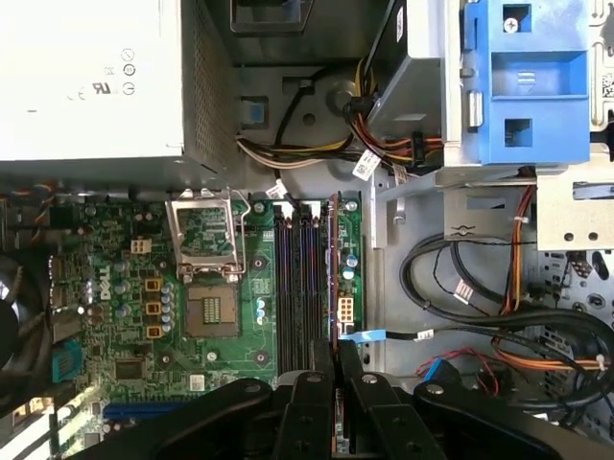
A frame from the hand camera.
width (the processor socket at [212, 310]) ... 1.6 inches
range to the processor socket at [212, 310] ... 11.8 inches
